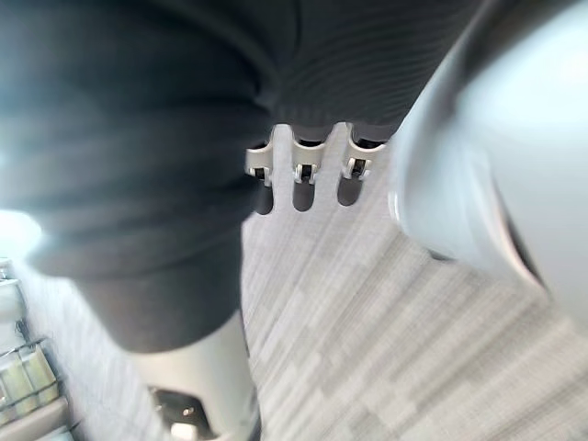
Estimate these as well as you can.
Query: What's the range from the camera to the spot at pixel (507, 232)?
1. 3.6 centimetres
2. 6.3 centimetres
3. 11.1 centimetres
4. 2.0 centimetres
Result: 3.
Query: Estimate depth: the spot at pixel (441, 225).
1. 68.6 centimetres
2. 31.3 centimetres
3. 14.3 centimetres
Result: 3.
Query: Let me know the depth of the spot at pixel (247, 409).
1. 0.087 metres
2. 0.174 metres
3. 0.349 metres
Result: 1.
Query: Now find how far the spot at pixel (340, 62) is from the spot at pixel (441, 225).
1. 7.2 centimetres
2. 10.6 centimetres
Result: 2.
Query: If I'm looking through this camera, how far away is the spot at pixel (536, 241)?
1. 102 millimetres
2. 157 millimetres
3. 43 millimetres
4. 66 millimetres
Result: 1.
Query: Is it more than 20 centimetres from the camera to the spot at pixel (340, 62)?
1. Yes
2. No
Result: 2.
